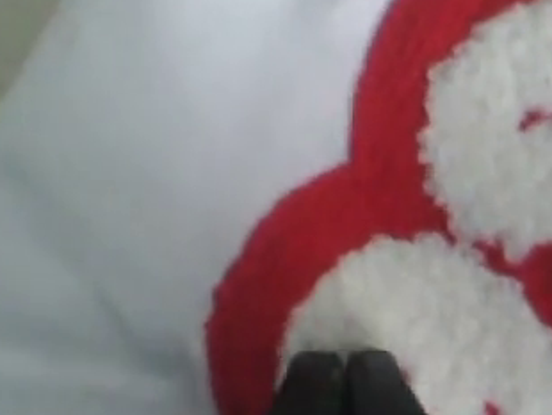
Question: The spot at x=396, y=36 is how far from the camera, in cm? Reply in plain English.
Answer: The spot at x=396, y=36 is at a depth of 12.2 cm.

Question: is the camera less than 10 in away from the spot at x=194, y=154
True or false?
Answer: true

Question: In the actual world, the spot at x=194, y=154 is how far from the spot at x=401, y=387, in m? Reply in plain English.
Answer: The distance separating the spot at x=194, y=154 and the spot at x=401, y=387 is roughly 0.046 m.

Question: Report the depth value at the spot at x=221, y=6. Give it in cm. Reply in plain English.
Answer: From where the picture was taken, the spot at x=221, y=6 is about 12.4 cm away.

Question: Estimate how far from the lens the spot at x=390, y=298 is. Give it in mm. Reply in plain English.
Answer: In camera coordinates, the spot at x=390, y=298 has a depth of 123 mm.

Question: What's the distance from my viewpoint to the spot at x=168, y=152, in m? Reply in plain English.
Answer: In this image, the depth of the spot at x=168, y=152 is roughly 0.127 m.

